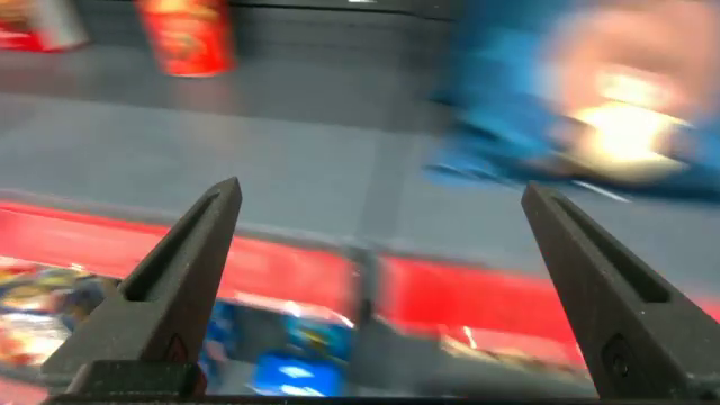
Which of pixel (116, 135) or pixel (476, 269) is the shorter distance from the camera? Pixel (476, 269) is in front.
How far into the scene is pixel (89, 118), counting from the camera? Roughly 330 millimeters from the viewpoint.
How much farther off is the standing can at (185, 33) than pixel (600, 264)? Roughly 289 millimeters.
